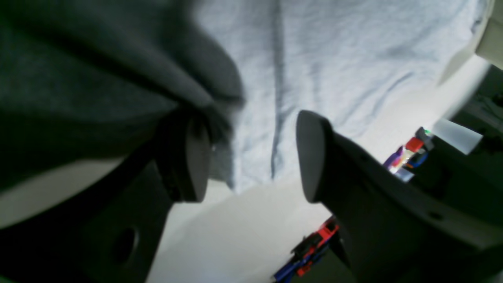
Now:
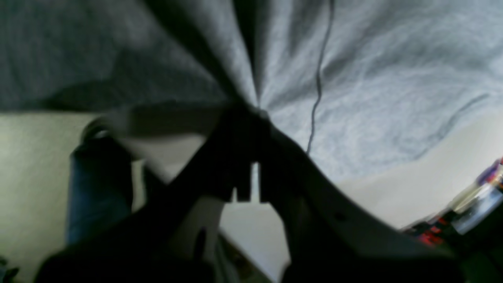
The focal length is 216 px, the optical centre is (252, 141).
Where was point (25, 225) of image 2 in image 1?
out of view
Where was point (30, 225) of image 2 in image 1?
out of view
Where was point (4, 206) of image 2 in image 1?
out of view
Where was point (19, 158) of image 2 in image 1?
out of view
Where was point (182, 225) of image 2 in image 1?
on the gripper
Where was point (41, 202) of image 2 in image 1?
out of view
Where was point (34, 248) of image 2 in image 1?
out of view
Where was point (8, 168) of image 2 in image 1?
out of view
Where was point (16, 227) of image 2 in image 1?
out of view
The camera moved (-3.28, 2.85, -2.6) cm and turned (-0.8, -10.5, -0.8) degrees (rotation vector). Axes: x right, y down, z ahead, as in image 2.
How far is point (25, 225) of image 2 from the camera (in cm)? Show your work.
Same point in image 1: out of view, so can't triangulate
Depth by eye ≈ 103.0 cm
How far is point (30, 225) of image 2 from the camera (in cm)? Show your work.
Same point in image 1: out of view, so can't triangulate
Depth by eye ≈ 103.7 cm
